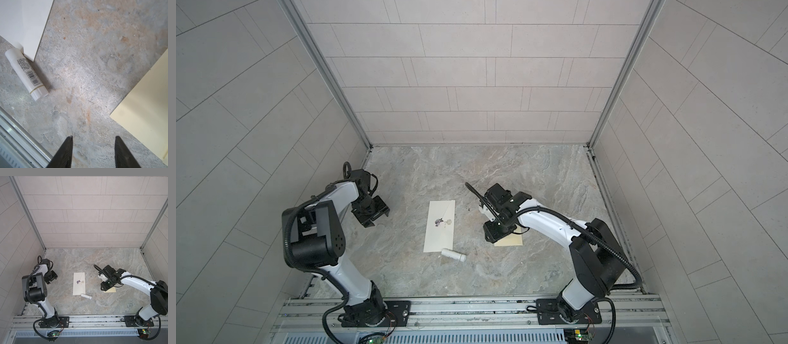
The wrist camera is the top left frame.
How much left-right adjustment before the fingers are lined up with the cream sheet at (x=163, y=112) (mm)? right: 96
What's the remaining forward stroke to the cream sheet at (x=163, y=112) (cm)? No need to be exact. 4
